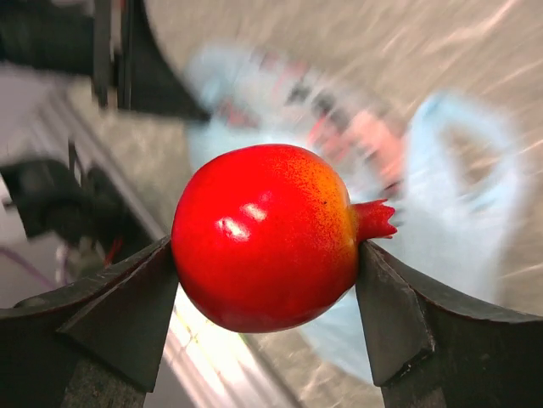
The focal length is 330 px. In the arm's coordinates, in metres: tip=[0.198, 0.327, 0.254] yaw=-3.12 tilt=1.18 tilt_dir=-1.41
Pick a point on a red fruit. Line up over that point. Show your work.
Red fruit: at (267, 234)
Spot straight below the gripper: (266, 243)
Error right in the picture ≈ 0.015 m
Error up in the picture ≈ -0.003 m
Picture right, in the arm's axes = (cos(yaw), sin(yaw)) = (cos(-3.12), sin(-3.12)) = (-1.000, -0.022)
Picture up, in the arm's axes = (-sin(yaw), cos(yaw)) = (0.022, -1.000)
Move = error right × picture right + error up × picture up = 0.015 × (-1.000, -0.022) + (-0.003) × (0.022, -1.000) = (-0.015, 0.003) m
New position = tip + move = (0.198, 0.327) + (-0.015, 0.003) = (0.183, 0.330) m
Distance to move = √((-0.015)² + 0.003²) = 0.015 m
Lined up before moving (within 0.02 m)? 0.015 < 0.02, so yes
